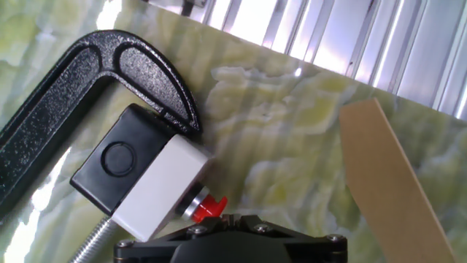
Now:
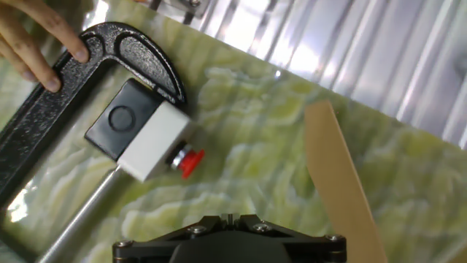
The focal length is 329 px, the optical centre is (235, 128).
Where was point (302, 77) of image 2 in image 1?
[333, 70]
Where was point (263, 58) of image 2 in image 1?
[281, 50]
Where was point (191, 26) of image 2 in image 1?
[191, 18]
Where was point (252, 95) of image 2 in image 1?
[272, 98]
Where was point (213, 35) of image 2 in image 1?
[219, 26]
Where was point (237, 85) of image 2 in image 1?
[253, 86]
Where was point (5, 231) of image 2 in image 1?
out of view
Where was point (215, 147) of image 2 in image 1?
[230, 167]
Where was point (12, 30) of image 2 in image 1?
out of view
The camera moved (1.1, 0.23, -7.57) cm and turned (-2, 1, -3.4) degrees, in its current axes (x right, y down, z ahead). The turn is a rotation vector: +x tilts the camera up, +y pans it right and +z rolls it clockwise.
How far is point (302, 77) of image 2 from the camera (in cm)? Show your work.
In image 1: (333, 70)
Lens distortion: small
With the camera's turn undone = (333, 70) rotated by (2, -1, 3.4) degrees = (331, 64)
Parallax in x = 331 − 302 = 29 px
Pixels from centre = 331 − 235 = 96 px
Depth = (focal length × move right − pixels from centre × move ahead) ÷ parallax = (329 × 1.1 − 96 × (-7.57)) ÷ 29 = (361.9 − (-726.72)) ÷ 29 = 1088.62 ÷ 29 = 37.5 cm
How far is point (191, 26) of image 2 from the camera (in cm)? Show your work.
In image 1: (191, 18)
Lens distortion: small
With the camera's turn undone = (191, 18) rotated by (2, -1, 3.4) degrees = (192, 2)
Parallax in y = 2 − 26 = -24 px
Pixels from centre = 2 − 128 = -126 px
Depth = (focal length × move down − pixels from centre × move ahead) ÷ parallax = (329 × 0.23 − (-126) × (-7.57)) ÷ (-24) = (75.67 − 953.82) ÷ (-24) = -878.15 ÷ (-24) = 36.6 cm
